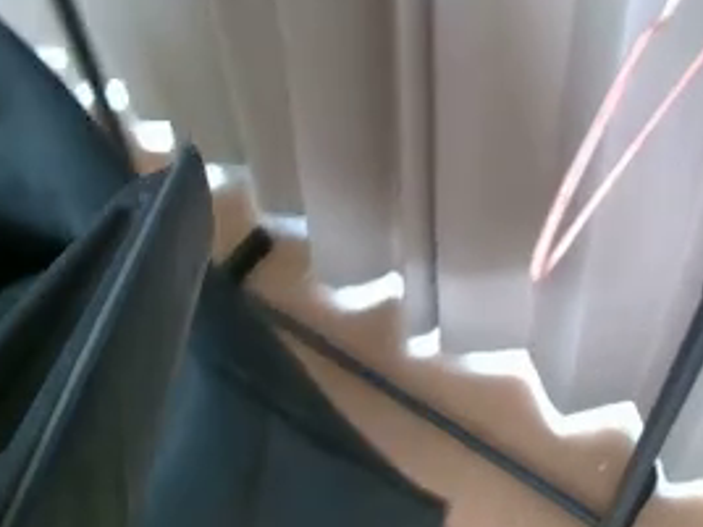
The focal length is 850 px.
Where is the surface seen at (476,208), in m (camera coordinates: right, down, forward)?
(0.167, -0.073, 1.092)

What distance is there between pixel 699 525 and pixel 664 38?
78.4cm

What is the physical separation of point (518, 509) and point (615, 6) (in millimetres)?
793

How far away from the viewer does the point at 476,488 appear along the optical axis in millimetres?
1266

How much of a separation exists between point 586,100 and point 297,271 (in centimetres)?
78.9

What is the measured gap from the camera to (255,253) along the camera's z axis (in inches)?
61.11

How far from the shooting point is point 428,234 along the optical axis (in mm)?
1182

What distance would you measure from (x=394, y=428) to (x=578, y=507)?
304mm

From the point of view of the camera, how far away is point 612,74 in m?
0.760

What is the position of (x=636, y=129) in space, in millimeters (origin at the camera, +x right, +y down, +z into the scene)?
(282, -132, 800)

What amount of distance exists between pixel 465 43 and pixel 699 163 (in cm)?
27.4

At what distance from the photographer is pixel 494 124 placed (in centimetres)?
95.8

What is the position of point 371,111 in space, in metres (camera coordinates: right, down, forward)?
(0.031, -0.204, 1.129)

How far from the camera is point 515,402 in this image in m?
1.336

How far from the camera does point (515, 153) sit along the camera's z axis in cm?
99.4

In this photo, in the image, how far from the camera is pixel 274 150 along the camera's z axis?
1.371 m

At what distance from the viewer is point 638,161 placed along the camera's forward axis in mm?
835
